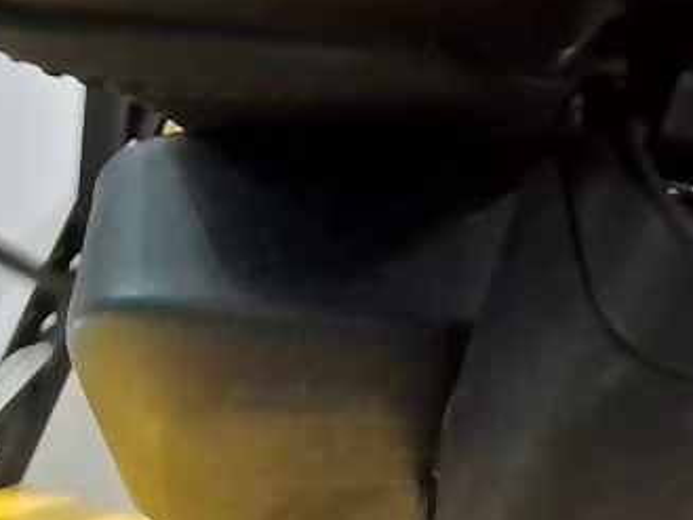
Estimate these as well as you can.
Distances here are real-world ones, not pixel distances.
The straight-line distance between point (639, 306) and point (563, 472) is 2.4 cm.
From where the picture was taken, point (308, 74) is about 6.8 cm away.
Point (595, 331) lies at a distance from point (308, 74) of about 4.1 cm.
